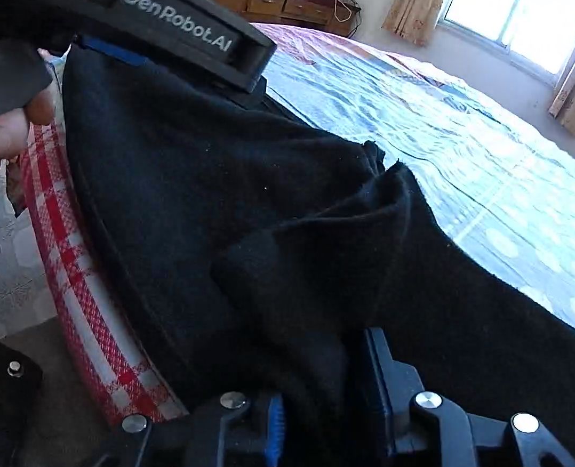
Determine the distance from point (335, 23) to point (265, 101).
A) 499 millimetres
B) 847 millimetres
C) 2437 millimetres
D) 1436 millimetres
Answer: C)
Give me the depth of point (265, 101).
A) 237 millimetres
B) 129 millimetres
Answer: A)
Which is further off, point (183, 165) or point (197, 6)?
A) point (197, 6)
B) point (183, 165)
Answer: B)
